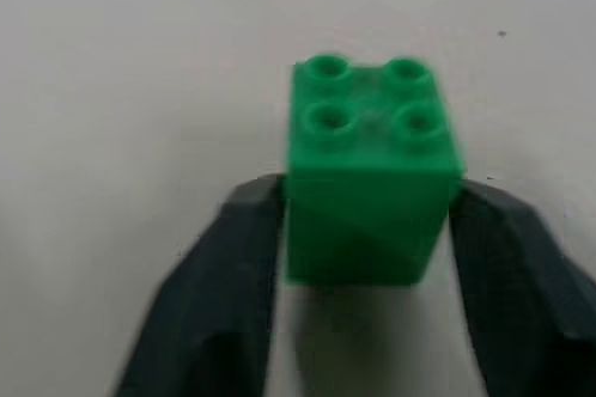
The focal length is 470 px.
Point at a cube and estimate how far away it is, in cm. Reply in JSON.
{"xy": [369, 166], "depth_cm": 8.4}
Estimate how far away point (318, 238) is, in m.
0.097
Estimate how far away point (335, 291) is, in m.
0.102
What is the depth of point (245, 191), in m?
0.088
